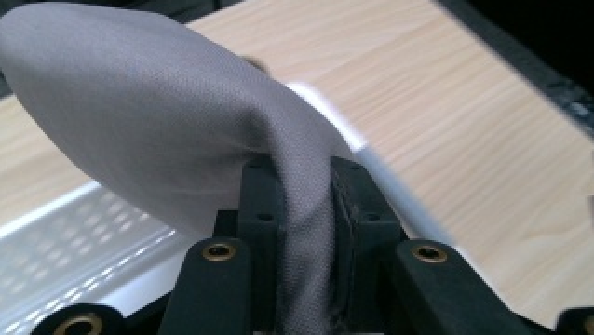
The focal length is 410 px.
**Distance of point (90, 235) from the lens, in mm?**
247 mm

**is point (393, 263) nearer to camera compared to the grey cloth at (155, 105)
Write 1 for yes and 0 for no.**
1

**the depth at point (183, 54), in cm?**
9.8 cm

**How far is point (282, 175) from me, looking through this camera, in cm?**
9.2 cm

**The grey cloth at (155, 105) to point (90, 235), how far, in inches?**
7.5 in

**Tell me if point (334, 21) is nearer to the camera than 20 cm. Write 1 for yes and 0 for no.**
0

